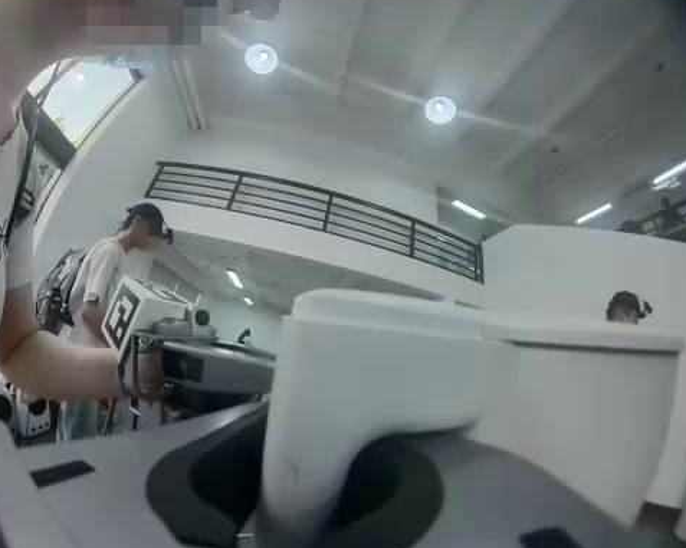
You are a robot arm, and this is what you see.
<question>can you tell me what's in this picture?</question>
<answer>a big smooth white object fills the foreground, with people in dark headgear, a device with a black and white marker cube, and a railed balcony behind it.</answer>
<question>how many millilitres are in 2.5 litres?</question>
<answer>there are 2500 millilitres in 2.5 litres.</answer>
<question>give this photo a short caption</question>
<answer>a wide-angle view of a bright white hall with people working around some equipment.</answer>
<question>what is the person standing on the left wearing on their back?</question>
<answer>a dark backpack</answer>
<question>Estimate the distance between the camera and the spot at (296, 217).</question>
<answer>Roughly 9.9 feet</answer>
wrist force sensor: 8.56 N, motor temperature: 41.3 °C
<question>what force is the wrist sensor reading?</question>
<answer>the wrist force sensor reads 8.56 N.</answer>
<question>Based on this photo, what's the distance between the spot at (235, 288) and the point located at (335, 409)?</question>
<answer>Roughly 16.4 feet</answer>
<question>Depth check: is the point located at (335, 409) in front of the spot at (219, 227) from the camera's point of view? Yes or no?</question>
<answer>Yes</answer>
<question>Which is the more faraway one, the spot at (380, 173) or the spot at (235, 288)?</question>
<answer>The spot at (235, 288)</answer>
